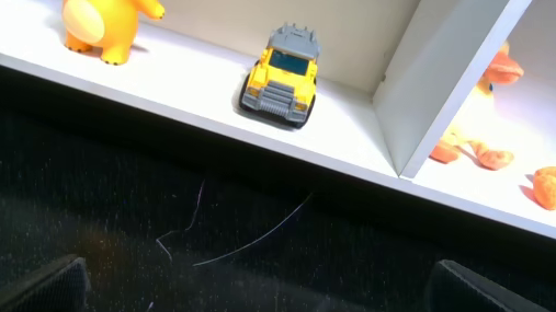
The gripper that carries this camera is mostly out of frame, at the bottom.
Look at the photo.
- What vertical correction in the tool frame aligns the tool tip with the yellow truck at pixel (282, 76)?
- Up: 1.5 cm.
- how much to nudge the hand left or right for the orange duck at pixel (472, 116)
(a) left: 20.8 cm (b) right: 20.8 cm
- b
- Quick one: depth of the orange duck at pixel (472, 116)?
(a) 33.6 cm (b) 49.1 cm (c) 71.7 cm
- a
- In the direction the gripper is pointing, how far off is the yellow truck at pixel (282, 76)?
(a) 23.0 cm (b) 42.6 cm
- a
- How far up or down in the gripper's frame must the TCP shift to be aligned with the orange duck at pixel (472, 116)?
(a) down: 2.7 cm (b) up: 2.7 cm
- a
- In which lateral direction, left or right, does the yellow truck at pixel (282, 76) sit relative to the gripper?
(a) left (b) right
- b
